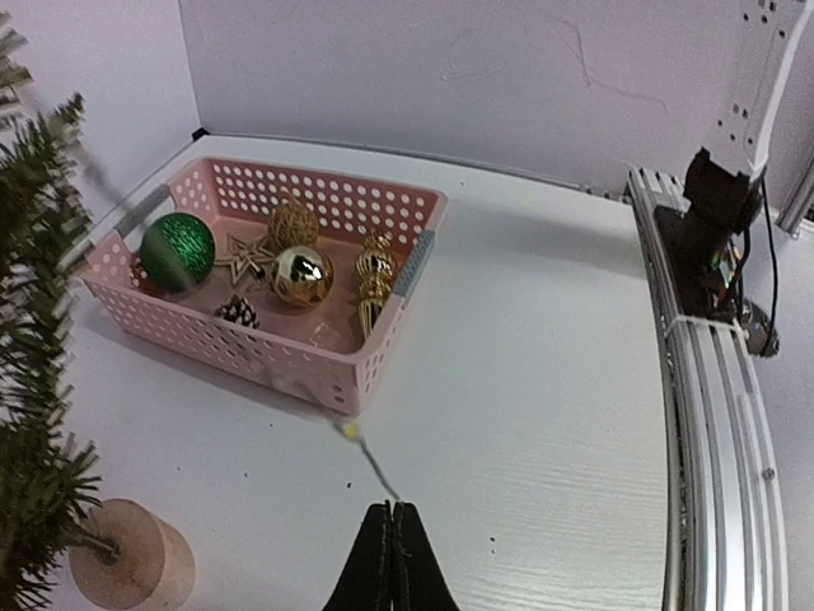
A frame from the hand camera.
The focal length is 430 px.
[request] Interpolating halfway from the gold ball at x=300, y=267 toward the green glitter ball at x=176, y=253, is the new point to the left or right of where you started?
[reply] left
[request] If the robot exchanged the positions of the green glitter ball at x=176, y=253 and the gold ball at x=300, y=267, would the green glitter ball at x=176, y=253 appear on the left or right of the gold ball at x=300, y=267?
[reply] right
